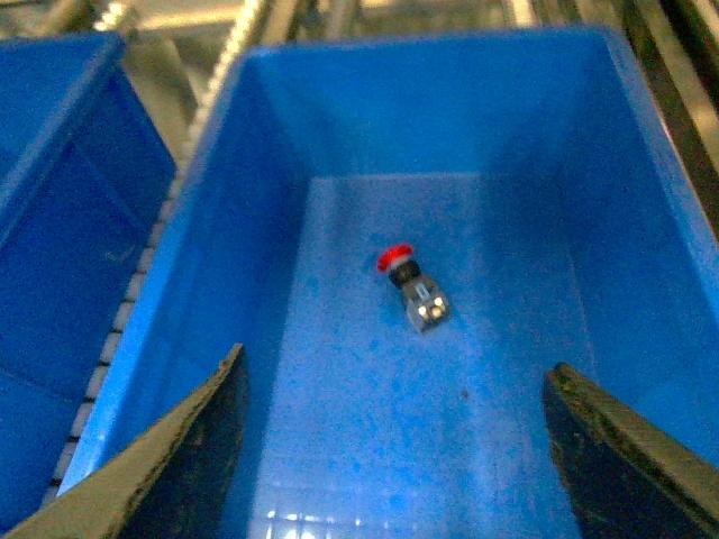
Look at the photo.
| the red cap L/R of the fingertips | Right |
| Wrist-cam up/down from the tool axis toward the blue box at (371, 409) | Down |
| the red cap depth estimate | 422 millimetres |
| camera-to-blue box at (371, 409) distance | 376 millimetres |
